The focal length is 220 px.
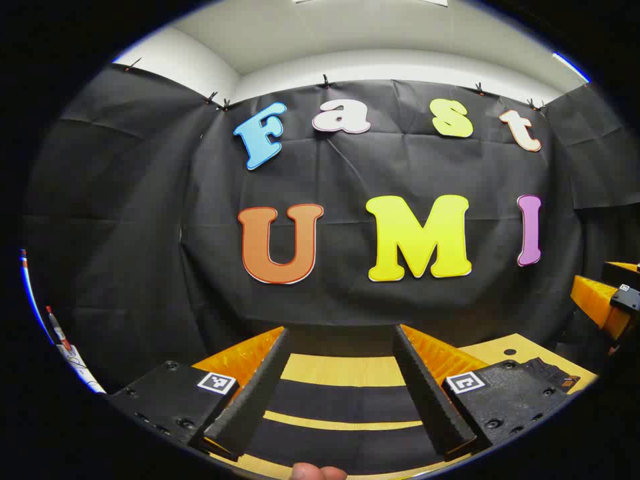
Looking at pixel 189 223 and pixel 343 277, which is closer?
pixel 343 277

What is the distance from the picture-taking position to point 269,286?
2.255 feet

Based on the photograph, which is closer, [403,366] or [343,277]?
[403,366]

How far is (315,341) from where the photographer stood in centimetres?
67.1

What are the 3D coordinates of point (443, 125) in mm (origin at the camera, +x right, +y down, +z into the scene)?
(490, -550, 652)

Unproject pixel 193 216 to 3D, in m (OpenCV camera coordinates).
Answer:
(-0.524, -0.110, 0.762)

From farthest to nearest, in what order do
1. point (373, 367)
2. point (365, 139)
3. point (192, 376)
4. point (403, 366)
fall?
point (365, 139) → point (373, 367) → point (403, 366) → point (192, 376)

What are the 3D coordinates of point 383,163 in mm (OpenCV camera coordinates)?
(214, -302, 672)

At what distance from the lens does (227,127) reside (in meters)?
0.84

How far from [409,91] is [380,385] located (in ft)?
4.39

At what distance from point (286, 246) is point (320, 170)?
1.051 ft

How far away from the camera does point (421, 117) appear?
26.49 inches

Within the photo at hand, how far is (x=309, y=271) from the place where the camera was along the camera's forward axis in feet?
2.21

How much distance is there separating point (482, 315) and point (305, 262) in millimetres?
695

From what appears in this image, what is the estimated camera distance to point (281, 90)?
2.844ft

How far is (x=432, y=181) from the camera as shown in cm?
63.7

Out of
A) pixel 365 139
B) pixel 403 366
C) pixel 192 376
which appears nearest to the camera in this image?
pixel 192 376

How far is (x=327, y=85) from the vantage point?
779 mm

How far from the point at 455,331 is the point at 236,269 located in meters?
0.84

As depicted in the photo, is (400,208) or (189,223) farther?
(189,223)

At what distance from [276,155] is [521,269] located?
1.11 meters

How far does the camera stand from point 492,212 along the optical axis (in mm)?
590

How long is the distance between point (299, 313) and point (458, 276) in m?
0.56
